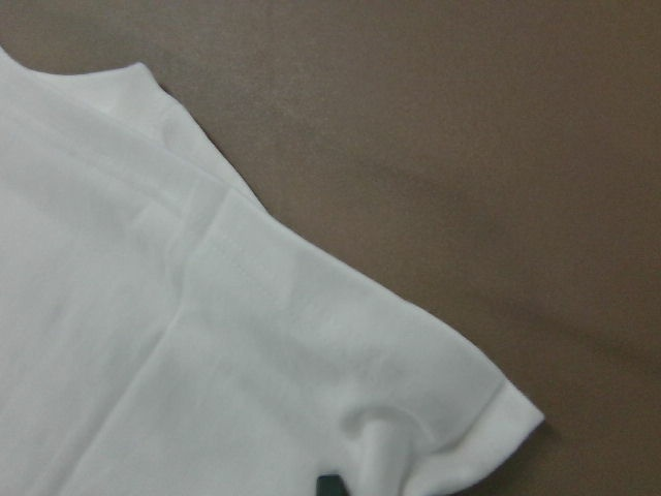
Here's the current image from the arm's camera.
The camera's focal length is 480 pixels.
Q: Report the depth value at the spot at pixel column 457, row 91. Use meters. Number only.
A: 0.171
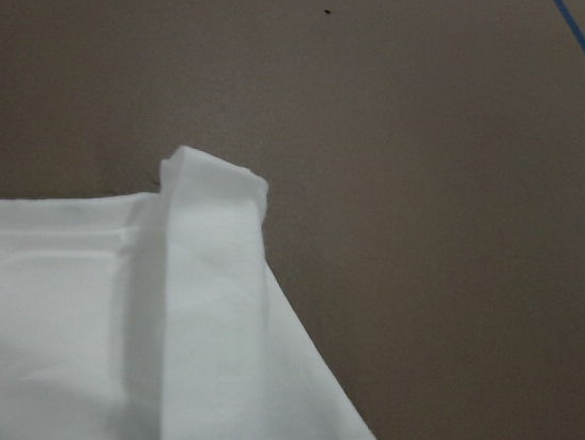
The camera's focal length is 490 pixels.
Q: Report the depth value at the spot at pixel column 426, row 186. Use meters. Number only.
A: 0.249
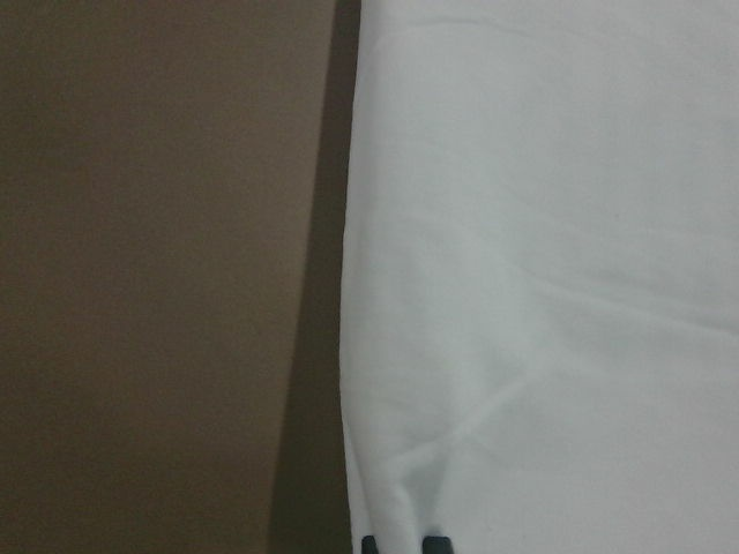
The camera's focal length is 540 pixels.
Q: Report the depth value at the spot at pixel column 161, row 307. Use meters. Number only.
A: 0.160
